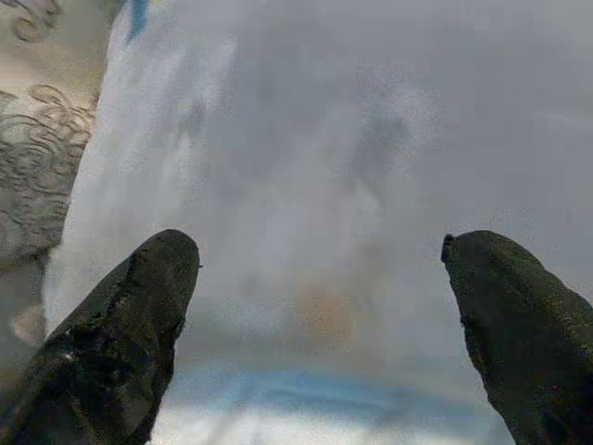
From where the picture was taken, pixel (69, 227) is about 34.4 cm away.
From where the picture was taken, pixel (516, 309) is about 7.1 cm away.
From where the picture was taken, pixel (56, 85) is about 33.5 cm away.
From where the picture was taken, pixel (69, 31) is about 32.9 cm away.
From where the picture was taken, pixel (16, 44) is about 31.4 cm away.
